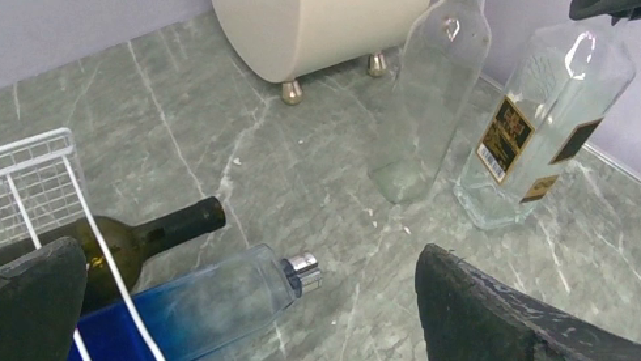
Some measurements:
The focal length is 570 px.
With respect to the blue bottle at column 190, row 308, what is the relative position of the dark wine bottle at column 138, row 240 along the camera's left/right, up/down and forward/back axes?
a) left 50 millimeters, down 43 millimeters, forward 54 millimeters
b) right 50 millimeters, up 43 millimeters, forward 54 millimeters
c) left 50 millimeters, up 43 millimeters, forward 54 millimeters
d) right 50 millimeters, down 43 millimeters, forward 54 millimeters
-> c
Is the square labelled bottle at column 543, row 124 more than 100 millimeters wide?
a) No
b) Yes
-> a
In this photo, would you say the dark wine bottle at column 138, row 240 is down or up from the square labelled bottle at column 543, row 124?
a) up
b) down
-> b
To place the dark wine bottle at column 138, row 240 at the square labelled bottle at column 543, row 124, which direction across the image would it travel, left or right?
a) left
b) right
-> b
